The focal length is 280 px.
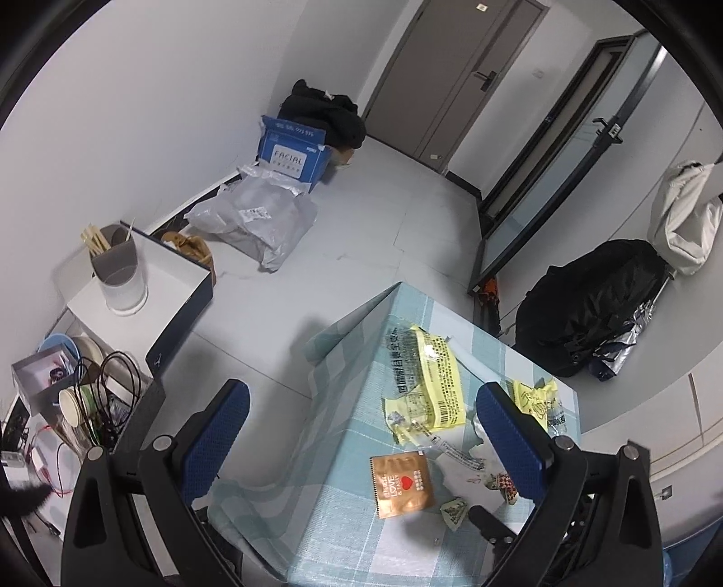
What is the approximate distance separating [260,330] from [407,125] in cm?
201.1

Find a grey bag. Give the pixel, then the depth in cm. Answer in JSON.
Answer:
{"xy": [257, 221], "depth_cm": 73.0}

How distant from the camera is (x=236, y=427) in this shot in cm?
8.9

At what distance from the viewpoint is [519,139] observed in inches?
62.98

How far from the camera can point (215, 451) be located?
73 mm

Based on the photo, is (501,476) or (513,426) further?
(501,476)

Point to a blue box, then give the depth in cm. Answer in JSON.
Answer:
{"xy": [294, 153], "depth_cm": 96.5}

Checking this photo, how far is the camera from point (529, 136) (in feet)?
4.781

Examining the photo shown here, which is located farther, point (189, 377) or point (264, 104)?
point (264, 104)

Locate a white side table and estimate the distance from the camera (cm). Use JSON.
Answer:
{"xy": [149, 289], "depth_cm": 50.2}

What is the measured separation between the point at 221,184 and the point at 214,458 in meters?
1.015

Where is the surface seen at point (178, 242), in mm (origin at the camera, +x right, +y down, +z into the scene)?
(-503, -180, 632)

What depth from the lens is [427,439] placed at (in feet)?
0.837

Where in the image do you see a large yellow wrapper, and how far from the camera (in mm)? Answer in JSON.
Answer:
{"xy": [424, 384], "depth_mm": 277}

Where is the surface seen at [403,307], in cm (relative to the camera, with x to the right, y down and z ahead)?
(5.3, -0.1, 34.8)

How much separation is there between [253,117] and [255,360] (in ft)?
2.739

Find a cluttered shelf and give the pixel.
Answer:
(76, 398)

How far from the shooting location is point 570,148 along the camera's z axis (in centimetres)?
86.5

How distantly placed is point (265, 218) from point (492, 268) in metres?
0.844

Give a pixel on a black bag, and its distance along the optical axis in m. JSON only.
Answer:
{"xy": [596, 307], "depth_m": 0.431}

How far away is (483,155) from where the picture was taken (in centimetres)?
182.8

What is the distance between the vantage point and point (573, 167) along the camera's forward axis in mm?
768

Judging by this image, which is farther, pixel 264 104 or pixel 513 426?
pixel 264 104
